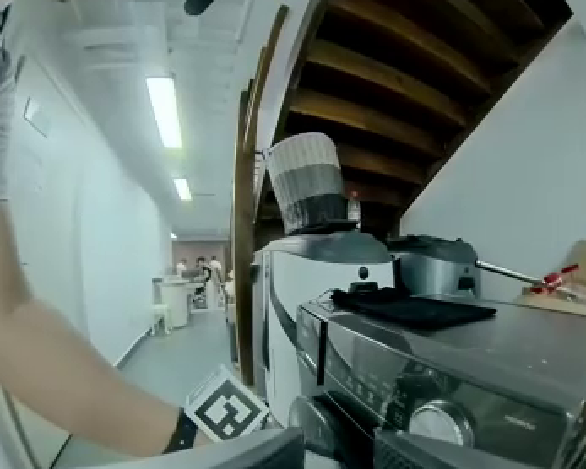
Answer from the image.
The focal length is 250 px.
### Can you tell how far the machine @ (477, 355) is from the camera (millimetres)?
I'd say 210 millimetres.

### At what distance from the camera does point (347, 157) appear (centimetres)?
It's 171.2 centimetres away.

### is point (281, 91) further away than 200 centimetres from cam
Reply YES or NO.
NO

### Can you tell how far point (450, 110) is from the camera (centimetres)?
Looks like 148.4 centimetres.

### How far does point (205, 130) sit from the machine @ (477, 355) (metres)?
3.331 metres

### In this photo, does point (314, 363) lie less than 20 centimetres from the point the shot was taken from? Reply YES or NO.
NO

